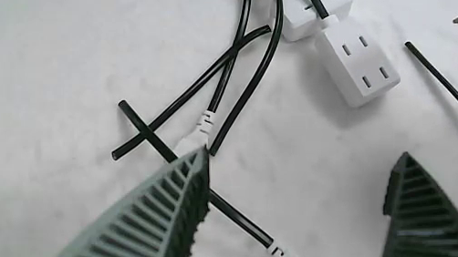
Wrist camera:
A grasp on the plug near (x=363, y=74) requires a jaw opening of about 2.9 cm.
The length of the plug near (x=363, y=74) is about 5.2 cm.
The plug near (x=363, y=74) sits 21.8 cm from the camera.
